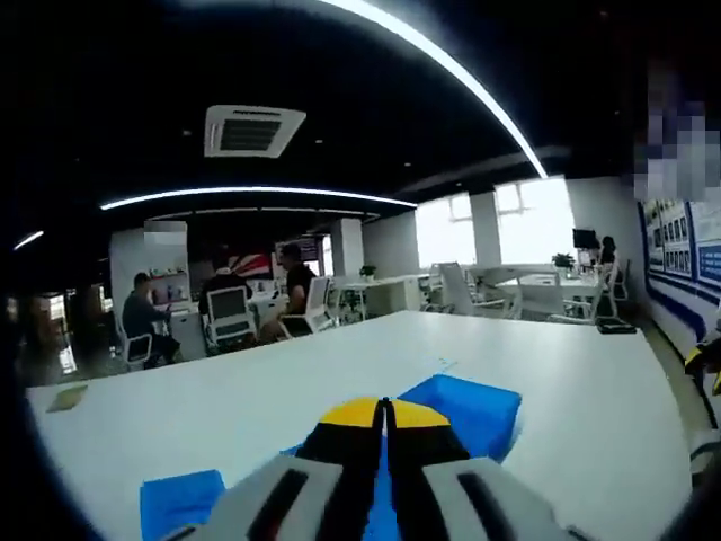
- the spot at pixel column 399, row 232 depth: 5.19 meters
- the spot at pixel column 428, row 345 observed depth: 0.71 meters
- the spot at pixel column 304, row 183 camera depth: 3.45 meters
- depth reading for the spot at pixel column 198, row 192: 2.47 meters
